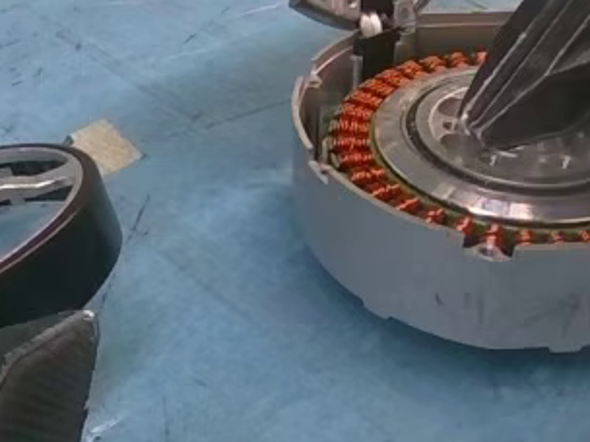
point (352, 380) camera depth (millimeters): 143
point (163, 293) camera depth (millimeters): 163
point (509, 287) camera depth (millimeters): 131
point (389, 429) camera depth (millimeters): 133
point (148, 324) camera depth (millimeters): 156
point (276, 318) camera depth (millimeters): 156
